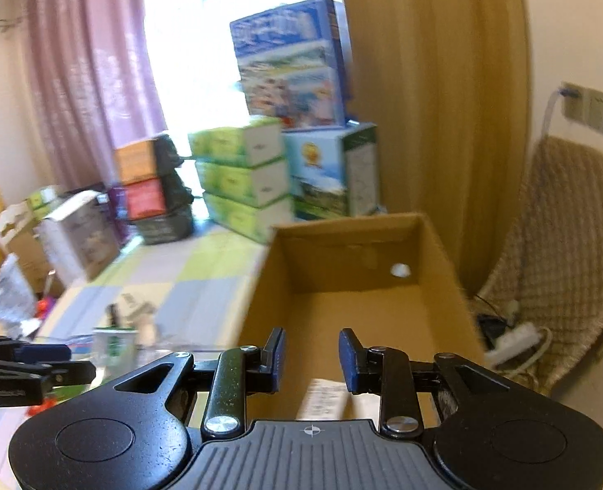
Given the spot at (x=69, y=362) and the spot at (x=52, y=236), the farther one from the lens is the spot at (x=52, y=236).
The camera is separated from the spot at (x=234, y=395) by 0.067 m.
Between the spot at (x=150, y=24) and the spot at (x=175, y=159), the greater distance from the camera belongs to the spot at (x=150, y=24).
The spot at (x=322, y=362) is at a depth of 0.382 m.
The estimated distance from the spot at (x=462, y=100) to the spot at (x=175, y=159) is 0.707 m.
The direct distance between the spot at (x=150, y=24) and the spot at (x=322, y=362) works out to 1.725 m.
